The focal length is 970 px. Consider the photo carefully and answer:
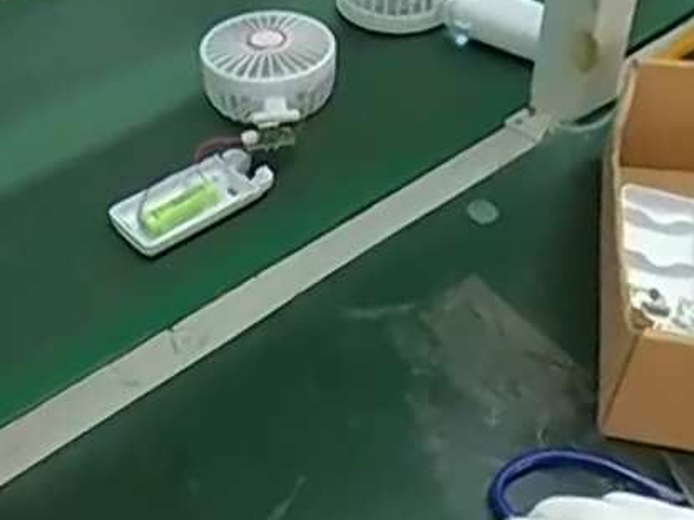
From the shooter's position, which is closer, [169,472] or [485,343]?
[169,472]

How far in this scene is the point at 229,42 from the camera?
632 millimetres

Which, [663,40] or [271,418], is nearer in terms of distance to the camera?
[271,418]

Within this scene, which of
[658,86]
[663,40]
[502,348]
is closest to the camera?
[502,348]

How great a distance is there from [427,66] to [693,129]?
0.197 metres

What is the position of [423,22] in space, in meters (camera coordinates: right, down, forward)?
(0.054, -0.169, 0.703)

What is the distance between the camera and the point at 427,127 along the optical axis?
639 millimetres

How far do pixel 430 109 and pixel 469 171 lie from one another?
79mm

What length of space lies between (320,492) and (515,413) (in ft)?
0.330

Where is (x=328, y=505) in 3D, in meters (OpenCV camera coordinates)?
(-0.008, 0.107, 0.419)

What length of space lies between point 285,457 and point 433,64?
13.63 inches

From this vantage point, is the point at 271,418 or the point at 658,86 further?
the point at 658,86

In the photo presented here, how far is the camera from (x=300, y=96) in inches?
24.75

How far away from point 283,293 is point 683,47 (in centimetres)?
33.8

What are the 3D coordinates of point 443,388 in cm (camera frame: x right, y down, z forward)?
(4.6, 6.1, 46.4)

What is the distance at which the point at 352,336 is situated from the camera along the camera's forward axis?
0.488 meters

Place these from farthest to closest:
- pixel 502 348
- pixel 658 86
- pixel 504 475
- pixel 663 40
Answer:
pixel 663 40 > pixel 658 86 > pixel 502 348 > pixel 504 475

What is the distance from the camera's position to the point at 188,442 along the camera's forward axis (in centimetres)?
44.1

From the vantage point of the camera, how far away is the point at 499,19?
68.6cm

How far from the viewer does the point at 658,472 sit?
1.416 ft

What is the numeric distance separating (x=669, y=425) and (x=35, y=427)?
0.956 feet

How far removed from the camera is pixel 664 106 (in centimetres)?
54.4

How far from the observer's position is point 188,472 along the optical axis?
430mm
